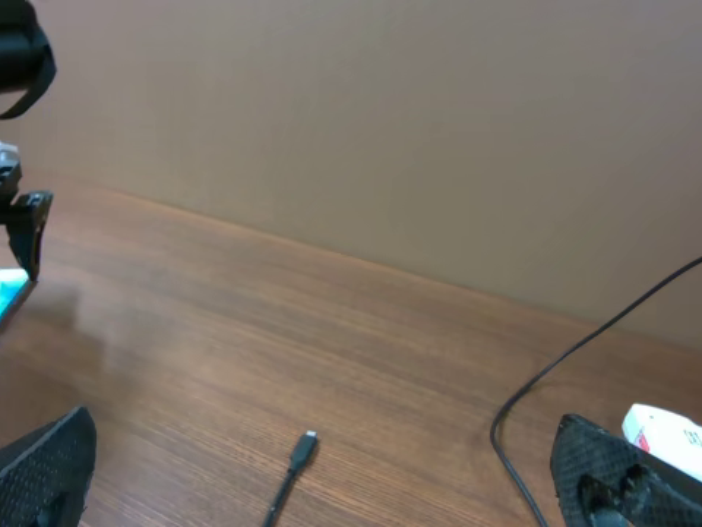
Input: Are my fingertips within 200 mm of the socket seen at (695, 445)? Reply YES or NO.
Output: NO
